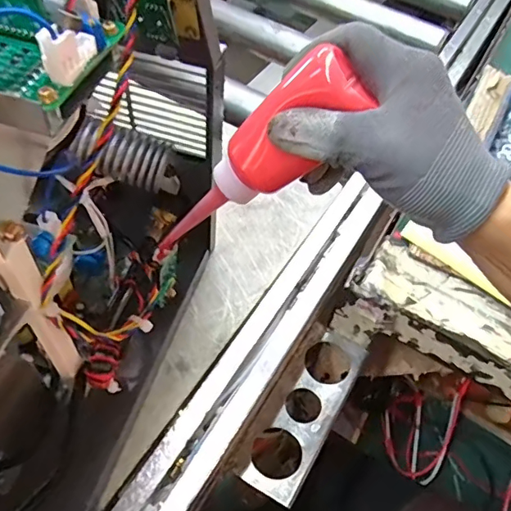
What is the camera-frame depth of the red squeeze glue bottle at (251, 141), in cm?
28.5
